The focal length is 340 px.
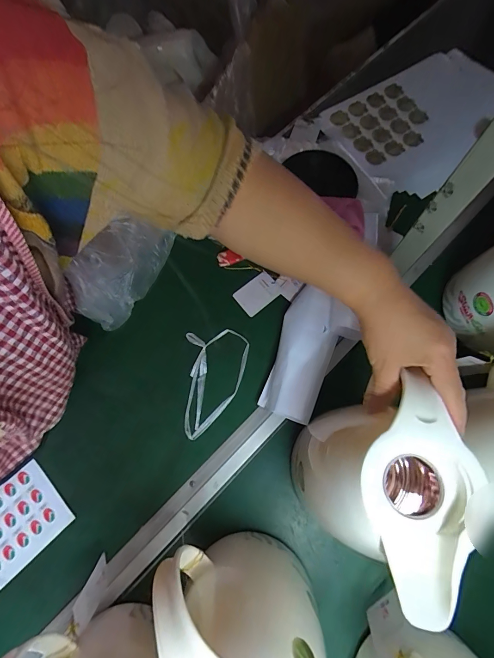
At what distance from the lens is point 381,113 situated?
0.669 metres

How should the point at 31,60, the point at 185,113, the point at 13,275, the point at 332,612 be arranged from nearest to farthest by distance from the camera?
the point at 31,60
the point at 13,275
the point at 185,113
the point at 332,612

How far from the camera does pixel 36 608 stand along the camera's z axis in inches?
17.21

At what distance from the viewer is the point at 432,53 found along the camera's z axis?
2.256ft

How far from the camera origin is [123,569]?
0.441m

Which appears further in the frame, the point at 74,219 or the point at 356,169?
the point at 356,169

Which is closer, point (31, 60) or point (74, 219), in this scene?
point (31, 60)

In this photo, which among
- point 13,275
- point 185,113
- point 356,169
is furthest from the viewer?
point 356,169

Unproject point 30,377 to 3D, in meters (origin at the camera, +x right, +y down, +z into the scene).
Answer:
(-0.193, 0.043, 0.302)

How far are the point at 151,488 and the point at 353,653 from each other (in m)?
0.329

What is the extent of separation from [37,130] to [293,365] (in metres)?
0.375

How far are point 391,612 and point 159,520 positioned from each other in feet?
0.996

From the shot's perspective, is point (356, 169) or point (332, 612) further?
point (356, 169)

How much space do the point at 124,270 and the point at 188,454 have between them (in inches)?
10.98

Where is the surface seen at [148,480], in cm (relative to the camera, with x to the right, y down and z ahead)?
(-14.0, 21.7, 48.5)

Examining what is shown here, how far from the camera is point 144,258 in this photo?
0.531 metres

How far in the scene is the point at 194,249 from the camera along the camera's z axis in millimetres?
577

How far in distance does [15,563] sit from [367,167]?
0.840m

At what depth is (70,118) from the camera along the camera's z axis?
0.201 m

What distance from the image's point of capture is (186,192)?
296 millimetres

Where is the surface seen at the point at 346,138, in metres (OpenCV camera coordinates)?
(0.184, -0.353, 0.629)

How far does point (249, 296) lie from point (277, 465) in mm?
261

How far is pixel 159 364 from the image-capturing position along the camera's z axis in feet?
1.724
